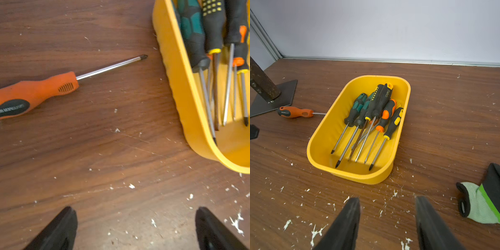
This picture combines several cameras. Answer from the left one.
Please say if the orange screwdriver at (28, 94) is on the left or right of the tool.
left

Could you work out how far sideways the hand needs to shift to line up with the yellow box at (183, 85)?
0.054 meters right

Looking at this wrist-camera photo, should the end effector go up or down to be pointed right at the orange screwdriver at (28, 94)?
up

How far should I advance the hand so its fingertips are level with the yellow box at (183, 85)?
0.107 meters

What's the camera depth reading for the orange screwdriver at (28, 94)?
0.165 meters

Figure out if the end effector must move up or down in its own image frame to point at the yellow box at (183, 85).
up

